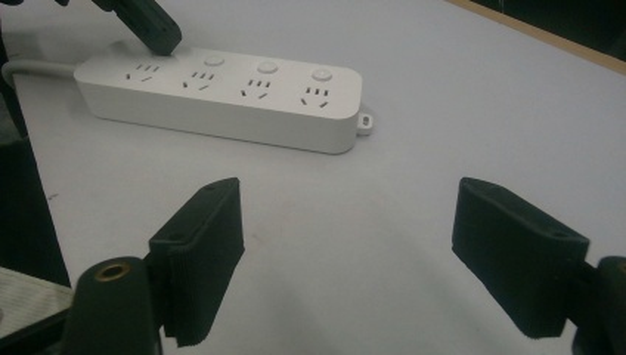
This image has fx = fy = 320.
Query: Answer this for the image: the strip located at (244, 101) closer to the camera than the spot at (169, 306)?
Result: no
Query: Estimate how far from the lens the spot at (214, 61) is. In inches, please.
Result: 9.5 in
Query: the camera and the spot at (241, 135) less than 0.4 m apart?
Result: yes
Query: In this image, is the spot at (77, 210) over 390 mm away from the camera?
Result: no
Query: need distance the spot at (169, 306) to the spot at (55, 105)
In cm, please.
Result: 25.6 cm
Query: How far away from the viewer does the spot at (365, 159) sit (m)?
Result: 0.225 m
